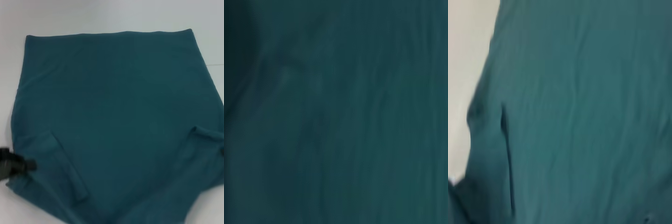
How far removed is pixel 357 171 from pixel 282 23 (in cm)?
9.6

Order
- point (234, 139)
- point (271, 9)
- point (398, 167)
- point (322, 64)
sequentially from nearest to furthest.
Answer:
point (234, 139), point (271, 9), point (322, 64), point (398, 167)

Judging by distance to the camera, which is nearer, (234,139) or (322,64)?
(234,139)

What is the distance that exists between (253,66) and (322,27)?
77 mm

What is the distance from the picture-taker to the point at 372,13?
346 millimetres

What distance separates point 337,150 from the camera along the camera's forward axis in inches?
10.96

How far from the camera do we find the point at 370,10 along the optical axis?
34.3 centimetres

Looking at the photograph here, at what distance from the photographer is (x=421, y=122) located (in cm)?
39.1

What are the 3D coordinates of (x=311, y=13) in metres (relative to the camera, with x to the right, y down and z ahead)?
(-0.013, -0.052, 0.277)

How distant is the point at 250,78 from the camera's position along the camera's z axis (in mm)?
216

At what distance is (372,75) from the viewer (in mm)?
331

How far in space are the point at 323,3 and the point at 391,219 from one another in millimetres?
139

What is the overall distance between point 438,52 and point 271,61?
0.25m

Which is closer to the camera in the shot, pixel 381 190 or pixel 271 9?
pixel 271 9

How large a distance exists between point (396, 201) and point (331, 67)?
0.10 metres

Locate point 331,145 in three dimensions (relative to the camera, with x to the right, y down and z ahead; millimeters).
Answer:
(-2, 18, 274)

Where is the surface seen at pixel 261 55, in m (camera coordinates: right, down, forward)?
(-0.032, -0.024, 0.225)

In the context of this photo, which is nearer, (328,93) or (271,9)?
(271,9)

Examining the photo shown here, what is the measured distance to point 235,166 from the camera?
8.06 inches

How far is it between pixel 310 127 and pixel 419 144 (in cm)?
14.5

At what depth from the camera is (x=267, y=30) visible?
0.23 m

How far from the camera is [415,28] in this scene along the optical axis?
0.41 metres

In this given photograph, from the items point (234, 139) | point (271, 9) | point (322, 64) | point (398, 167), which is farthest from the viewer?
point (398, 167)
